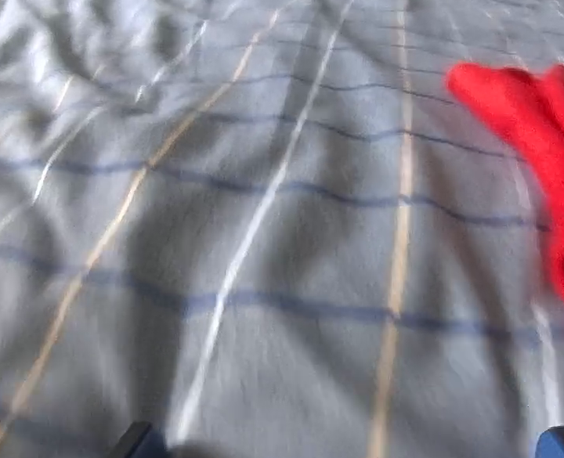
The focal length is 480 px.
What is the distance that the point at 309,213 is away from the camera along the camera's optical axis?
0.162 m

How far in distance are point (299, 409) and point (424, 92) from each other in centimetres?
20.6

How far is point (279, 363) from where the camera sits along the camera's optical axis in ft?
0.375

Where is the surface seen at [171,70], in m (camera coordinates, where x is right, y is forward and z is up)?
(-0.070, 0.283, 0.098)

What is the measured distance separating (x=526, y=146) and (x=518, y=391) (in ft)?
0.416

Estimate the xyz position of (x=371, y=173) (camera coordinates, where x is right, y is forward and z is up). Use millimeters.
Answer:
(34, 184, 22)

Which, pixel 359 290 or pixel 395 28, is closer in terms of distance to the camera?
pixel 359 290

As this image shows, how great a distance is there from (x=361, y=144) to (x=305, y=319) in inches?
3.99

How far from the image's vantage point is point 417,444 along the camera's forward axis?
0.315ft

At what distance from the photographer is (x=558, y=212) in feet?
0.523

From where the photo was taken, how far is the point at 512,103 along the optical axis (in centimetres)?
21.0

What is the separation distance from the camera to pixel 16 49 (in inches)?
13.63

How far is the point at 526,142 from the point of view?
19.2 cm

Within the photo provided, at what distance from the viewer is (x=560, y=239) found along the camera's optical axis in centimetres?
14.6

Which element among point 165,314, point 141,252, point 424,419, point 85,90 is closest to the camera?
point 424,419

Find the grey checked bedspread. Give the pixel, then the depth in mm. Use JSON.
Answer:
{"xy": [275, 220], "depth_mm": 159}

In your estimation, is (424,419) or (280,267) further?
(280,267)

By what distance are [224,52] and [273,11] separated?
0.348 ft
